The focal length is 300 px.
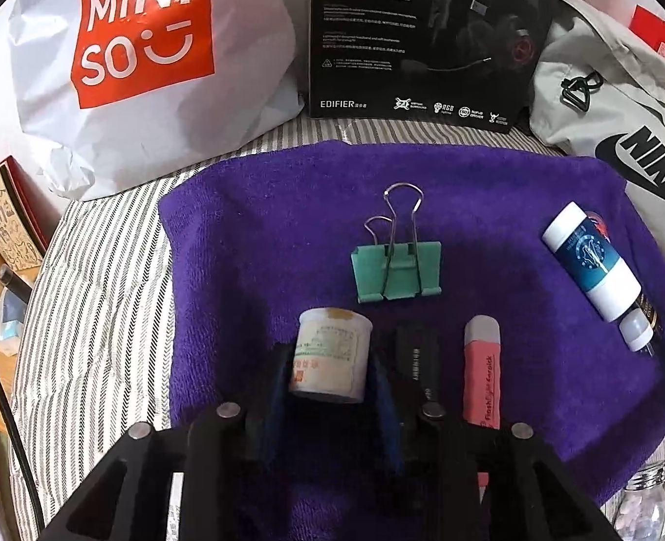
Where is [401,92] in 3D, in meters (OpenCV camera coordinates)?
(0.059, -0.152, 0.219)

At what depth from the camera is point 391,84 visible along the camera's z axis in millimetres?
213

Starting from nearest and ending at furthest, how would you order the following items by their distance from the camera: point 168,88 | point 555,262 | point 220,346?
point 220,346, point 168,88, point 555,262

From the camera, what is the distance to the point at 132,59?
0.097m

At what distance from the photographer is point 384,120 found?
0.244 metres

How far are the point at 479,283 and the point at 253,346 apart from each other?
0.118 metres

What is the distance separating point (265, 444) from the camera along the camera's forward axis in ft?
0.220

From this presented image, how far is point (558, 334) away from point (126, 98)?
27.5cm

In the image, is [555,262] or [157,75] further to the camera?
[555,262]

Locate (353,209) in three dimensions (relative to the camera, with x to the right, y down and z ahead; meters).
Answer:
(0.012, -0.034, 0.164)

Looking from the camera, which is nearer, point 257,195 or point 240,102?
point 257,195

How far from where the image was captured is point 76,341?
0.126 m

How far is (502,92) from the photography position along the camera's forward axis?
21.3 cm

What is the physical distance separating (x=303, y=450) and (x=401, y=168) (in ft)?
0.495

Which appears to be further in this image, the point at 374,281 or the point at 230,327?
the point at 374,281

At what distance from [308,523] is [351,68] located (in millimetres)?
282

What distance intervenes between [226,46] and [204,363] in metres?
0.156

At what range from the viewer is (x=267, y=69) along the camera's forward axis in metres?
0.169

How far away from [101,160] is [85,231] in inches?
2.28

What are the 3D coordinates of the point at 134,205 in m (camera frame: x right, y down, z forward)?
(-0.145, -0.048, 0.181)

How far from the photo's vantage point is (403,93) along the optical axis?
220mm

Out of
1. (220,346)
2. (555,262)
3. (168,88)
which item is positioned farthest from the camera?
(555,262)

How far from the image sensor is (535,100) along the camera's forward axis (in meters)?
0.226
